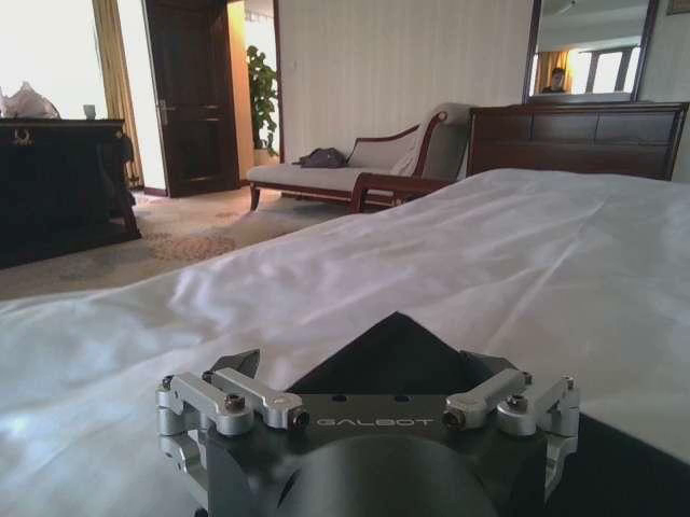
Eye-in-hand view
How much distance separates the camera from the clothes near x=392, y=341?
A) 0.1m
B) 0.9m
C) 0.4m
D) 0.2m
D)
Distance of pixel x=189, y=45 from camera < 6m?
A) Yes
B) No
A)
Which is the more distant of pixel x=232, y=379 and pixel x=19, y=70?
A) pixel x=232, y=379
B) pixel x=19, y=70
B)
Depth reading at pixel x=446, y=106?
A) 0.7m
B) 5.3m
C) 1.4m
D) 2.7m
D)
